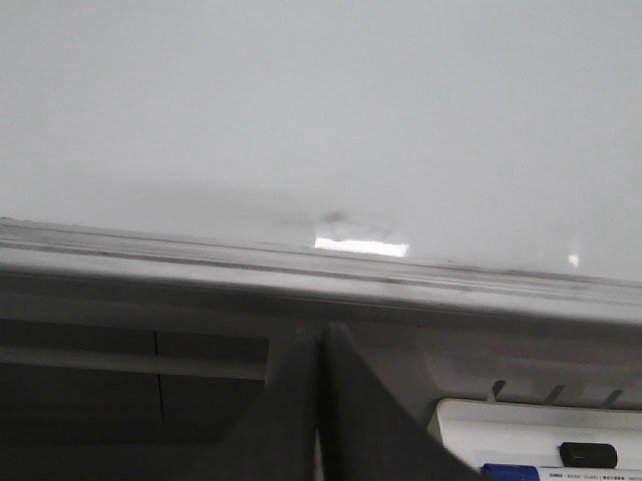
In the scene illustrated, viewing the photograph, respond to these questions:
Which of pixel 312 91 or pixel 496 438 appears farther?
pixel 496 438

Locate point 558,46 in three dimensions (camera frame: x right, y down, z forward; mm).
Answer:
(100, -79, 213)

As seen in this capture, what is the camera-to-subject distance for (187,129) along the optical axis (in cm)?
19.7

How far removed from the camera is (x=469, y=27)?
20.9 cm

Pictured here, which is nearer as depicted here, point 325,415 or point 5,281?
point 325,415

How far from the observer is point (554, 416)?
1.070 ft

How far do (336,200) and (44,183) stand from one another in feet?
0.374

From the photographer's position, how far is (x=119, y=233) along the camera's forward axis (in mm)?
197

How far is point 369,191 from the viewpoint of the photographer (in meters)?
0.204

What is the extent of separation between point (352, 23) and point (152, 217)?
114 millimetres

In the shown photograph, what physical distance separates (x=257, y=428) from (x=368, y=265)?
0.448 ft

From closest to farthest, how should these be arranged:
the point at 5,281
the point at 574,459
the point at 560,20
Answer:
1. the point at 5,281
2. the point at 560,20
3. the point at 574,459

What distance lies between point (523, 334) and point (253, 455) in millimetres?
182

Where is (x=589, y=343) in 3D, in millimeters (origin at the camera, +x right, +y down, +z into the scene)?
(119, 51, 223)

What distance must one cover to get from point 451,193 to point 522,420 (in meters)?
0.199

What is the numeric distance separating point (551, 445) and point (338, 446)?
0.986ft

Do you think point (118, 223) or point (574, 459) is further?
point (574, 459)

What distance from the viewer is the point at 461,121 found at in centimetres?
20.8

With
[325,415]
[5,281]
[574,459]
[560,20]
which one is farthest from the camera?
[574,459]

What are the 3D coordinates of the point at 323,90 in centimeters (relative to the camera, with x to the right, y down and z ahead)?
(-0.1, -5.8, 20.3)

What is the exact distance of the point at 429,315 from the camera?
0.688ft

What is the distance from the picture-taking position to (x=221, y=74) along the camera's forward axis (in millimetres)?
199

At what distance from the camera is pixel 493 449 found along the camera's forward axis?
12.16 inches
